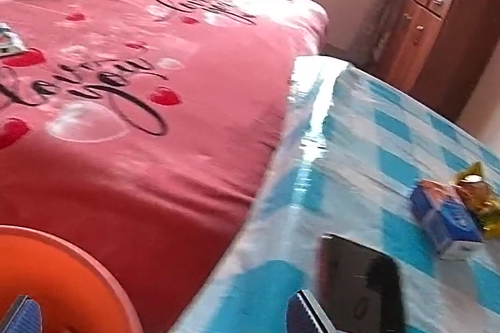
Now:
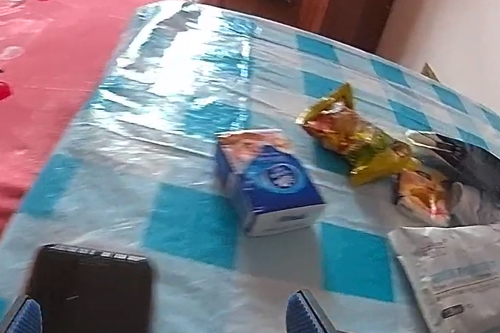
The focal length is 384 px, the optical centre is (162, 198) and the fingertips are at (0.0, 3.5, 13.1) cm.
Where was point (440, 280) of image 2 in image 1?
out of view
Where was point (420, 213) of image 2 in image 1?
out of view
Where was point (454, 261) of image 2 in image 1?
out of view
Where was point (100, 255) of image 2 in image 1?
[369, 248]
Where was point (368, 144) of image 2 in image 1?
[498, 210]
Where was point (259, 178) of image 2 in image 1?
[449, 216]
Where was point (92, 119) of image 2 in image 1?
[323, 144]
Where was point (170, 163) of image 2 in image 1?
[381, 194]
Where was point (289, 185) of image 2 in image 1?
[465, 225]
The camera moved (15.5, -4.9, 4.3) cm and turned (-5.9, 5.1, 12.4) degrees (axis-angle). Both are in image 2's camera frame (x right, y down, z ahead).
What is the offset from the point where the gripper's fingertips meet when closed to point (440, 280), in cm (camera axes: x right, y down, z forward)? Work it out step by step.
In image 1: out of view, so can't triangulate
Depth ≈ 20.4 cm
Right of the camera ≈ 18.7 cm
Down from the camera ≈ 5.5 cm
Offset = (right, down, depth) − fingertips = (18.7, 5.5, 20.4) − (0.0, 3.5, 13.1) = (18.7, 2.0, 7.3) cm
Between the fingers? no
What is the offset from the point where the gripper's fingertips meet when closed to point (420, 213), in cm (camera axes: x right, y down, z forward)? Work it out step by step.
In image 1: out of view, so can't triangulate
Depth ≈ 25.6 cm
Right of the camera ≈ 20.6 cm
Down from the camera ≈ 1.2 cm
Offset = (right, down, depth) − fingertips = (20.6, 1.2, 25.6) − (0.0, 3.5, 13.1) = (20.6, -2.3, 12.5) cm
Between the fingers? no
